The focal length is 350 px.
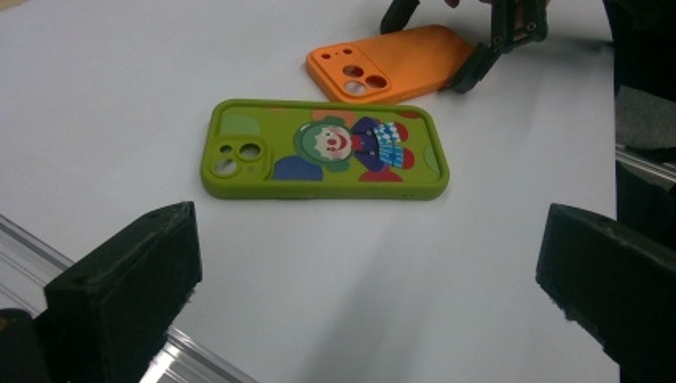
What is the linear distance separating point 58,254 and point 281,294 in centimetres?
11.2

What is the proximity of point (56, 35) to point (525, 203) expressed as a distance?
1.221 ft

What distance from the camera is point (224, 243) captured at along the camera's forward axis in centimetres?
18.1

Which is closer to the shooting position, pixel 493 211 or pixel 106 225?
pixel 106 225

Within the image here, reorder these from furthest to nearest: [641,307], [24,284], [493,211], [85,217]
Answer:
[493,211] > [85,217] > [24,284] > [641,307]

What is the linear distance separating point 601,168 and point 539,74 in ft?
0.371

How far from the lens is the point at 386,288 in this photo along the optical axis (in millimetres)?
176

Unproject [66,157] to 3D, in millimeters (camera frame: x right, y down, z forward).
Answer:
(-161, -20, 204)

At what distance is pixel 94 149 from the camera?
0.210 m

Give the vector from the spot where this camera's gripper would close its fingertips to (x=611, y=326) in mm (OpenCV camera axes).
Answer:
(45, 21, -44)

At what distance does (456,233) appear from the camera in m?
0.200

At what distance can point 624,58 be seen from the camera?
0.374 m

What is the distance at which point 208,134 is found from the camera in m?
0.208

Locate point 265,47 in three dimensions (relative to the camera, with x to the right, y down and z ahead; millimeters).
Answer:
(-61, -122, 294)

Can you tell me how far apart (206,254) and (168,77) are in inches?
6.07

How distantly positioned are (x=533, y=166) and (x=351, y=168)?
13.3 cm

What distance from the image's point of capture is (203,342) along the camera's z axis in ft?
0.498

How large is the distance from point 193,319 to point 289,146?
4.24 inches

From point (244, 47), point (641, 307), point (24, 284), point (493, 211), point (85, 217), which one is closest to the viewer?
point (641, 307)

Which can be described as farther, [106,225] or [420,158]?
[420,158]

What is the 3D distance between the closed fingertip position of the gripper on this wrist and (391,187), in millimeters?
89

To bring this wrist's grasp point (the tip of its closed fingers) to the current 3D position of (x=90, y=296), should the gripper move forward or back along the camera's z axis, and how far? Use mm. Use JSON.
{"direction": "back", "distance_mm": 60}

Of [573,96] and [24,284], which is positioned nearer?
[24,284]

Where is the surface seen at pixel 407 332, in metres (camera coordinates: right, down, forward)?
(0.034, 0.067, 0.163)

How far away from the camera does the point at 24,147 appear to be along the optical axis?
0.205 m

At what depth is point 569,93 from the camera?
300 mm

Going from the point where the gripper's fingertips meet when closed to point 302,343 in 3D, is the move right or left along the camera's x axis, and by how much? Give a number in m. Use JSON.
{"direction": "left", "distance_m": 0.026}
